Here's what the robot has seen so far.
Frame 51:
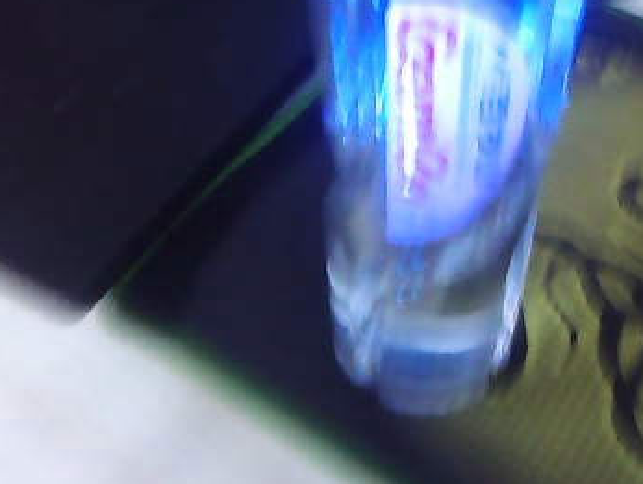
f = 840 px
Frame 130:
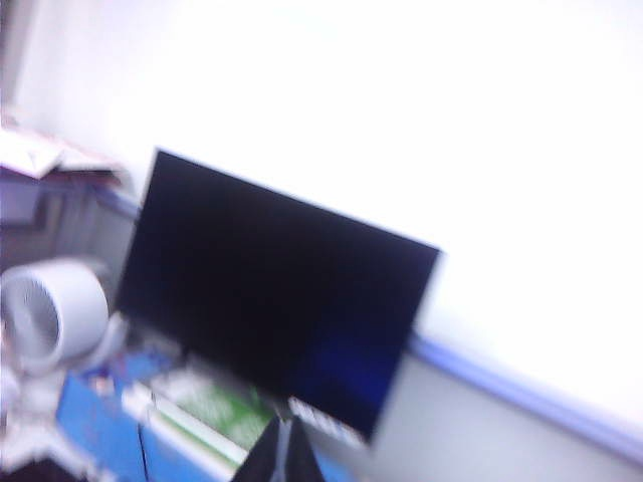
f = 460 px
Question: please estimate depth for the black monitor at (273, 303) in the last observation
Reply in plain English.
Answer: Somewhere near 69.7cm.

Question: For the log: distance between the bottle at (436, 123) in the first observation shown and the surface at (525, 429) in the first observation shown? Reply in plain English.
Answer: approx 11.9cm

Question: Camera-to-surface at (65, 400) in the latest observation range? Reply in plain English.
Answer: The surface at (65, 400) in the latest observation sits about 75.8cm away.

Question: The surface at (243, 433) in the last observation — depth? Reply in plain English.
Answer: 72.1cm or so.

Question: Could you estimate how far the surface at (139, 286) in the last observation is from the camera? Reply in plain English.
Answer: 79.9cm from the camera.

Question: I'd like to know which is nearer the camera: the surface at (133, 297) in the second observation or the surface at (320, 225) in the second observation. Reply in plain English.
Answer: It looks like the surface at (320, 225) in the second observation is nearer.

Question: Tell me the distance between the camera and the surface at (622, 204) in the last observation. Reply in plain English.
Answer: It's roughly 61.6cm from the lens.

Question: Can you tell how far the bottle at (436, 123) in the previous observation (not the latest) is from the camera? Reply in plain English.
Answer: 16.5cm or so.

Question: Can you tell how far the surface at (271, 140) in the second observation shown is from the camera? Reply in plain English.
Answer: The depth is 81.5cm.

